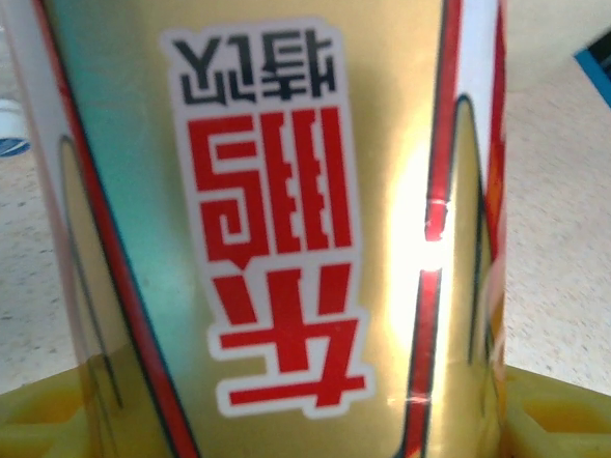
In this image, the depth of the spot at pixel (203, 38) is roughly 0.049 m.
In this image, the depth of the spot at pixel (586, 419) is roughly 0.061 m.
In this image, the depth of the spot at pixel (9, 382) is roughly 0.205 m.
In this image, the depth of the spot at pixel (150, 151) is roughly 0.051 m.
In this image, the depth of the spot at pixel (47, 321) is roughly 0.221 m.
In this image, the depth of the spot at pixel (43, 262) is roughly 0.232 m.
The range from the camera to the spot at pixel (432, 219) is 0.055 m.
